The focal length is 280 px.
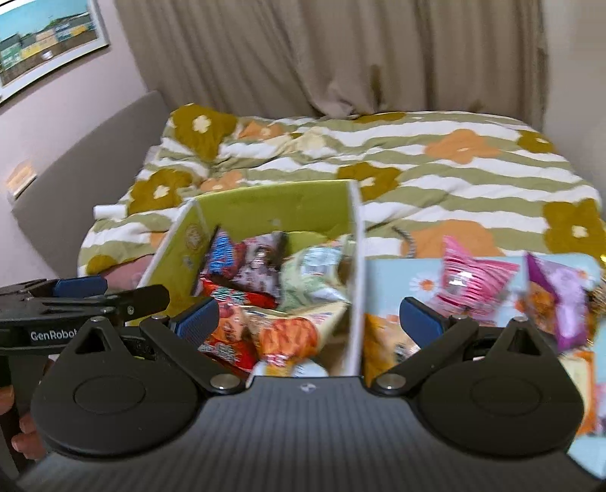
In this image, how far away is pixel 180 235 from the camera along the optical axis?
368 millimetres

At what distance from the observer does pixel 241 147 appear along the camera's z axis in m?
1.090

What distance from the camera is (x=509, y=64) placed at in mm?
888

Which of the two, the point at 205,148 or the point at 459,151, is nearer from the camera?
the point at 459,151

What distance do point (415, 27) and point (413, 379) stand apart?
1.370 metres

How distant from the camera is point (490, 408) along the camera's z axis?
0.041 meters

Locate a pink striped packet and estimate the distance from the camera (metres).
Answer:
(473, 284), 0.272 metres

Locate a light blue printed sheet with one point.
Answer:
(394, 280)

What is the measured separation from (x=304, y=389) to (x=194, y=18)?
1600 millimetres

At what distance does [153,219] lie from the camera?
805mm

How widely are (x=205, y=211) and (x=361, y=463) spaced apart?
41.9cm

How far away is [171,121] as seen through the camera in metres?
1.071

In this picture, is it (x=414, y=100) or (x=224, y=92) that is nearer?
(x=414, y=100)

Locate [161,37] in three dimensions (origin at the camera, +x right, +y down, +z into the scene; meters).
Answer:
(-0.786, -1.072, 1.096)

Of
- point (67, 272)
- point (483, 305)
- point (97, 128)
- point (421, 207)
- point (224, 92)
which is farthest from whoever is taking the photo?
point (224, 92)

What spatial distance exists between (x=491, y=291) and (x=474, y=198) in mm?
547

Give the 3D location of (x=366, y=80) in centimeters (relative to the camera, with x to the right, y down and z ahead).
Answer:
(27.3, -70.6, 113.2)

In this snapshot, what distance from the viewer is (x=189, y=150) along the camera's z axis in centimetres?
112.2

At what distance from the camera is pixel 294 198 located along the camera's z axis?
15.53 inches

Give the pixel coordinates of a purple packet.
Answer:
(564,298)
